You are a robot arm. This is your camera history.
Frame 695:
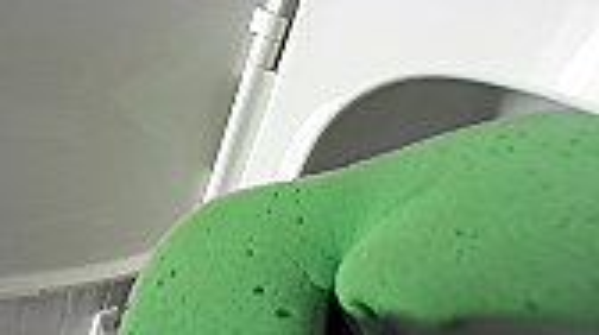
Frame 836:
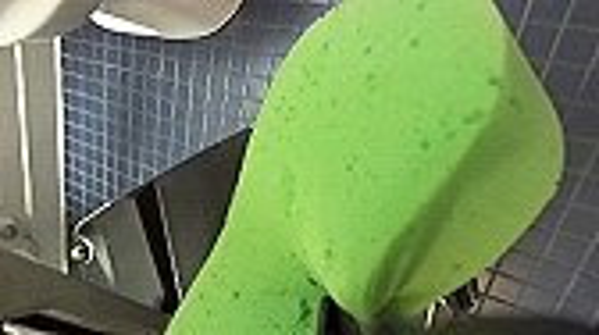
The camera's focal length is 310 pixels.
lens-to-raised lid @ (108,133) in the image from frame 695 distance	26.4 cm
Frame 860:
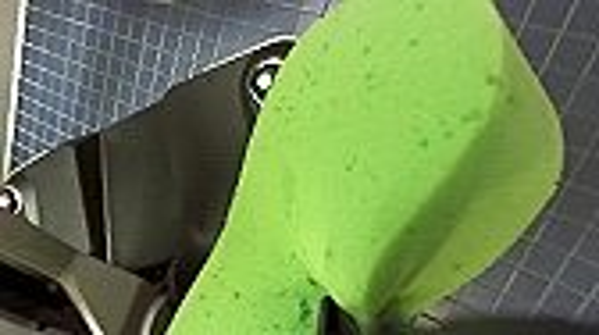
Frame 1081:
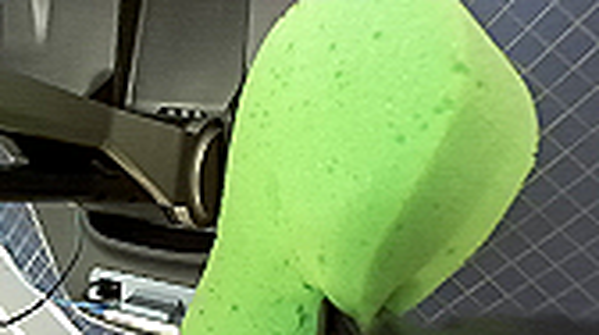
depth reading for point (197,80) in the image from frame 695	26.9 cm
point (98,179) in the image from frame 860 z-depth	50.6 cm
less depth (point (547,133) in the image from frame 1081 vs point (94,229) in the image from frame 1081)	point (94,229) in the image from frame 1081
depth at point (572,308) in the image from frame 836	52.4 cm
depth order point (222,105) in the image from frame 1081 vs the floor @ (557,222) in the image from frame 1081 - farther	the floor @ (557,222) in the image from frame 1081
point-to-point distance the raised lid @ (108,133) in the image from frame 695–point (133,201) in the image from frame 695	6.9 cm
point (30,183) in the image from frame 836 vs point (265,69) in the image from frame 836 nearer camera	point (265,69) in the image from frame 836
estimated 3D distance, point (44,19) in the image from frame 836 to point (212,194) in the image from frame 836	32.9 cm
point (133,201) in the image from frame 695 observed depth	29.6 cm
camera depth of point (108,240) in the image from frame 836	57.5 cm
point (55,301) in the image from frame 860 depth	29.8 cm
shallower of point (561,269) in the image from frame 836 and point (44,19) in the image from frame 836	point (44,19) in the image from frame 836
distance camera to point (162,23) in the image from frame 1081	44.2 cm
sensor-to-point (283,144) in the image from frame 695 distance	25.4 cm
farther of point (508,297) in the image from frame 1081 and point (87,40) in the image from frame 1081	point (508,297) in the image from frame 1081
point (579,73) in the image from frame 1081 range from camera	53.2 cm
